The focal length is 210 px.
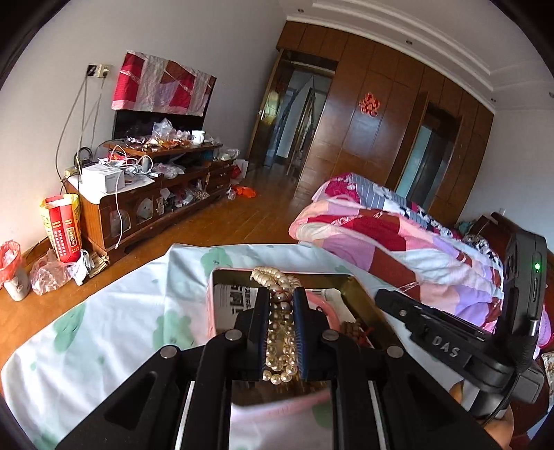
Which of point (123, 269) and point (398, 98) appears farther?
point (398, 98)

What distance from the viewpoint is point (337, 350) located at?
67mm

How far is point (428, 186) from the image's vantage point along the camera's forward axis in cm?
267.2

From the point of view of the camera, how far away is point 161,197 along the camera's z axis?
1.179 meters

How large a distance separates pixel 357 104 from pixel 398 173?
43.41 inches

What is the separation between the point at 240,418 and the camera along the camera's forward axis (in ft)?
0.369

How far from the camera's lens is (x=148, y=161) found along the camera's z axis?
88.8 cm

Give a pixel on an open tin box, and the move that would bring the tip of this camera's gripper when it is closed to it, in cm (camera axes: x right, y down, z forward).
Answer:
[235,271], offset (-4.7, 0.1, 9.6)

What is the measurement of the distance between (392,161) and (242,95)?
84.76 inches

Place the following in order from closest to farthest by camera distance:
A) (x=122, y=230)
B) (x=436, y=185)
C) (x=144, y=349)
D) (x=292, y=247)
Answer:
1. (x=144, y=349)
2. (x=292, y=247)
3. (x=122, y=230)
4. (x=436, y=185)

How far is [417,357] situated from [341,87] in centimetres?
314.2

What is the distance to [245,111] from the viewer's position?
2.374m

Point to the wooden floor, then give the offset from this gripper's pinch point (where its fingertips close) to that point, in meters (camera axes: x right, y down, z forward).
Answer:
[242,221], offset (-0.301, -0.179, 1.612)

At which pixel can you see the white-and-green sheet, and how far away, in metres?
[114, 322], 0.149 metres

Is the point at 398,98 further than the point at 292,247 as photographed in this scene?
Yes

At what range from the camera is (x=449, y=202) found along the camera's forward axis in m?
2.326

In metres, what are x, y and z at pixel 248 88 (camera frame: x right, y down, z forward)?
(-0.379, -1.866, 2.137)

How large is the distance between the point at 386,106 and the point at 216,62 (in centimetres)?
221.6

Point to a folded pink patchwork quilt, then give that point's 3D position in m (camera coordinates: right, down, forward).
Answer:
(398, 249), at (0.429, 0.038, 0.683)

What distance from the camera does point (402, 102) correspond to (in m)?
2.127

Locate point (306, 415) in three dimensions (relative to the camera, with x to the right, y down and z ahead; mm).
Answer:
(25, 160, 143)

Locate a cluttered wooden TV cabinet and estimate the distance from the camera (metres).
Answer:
(152, 193), 1.040 metres
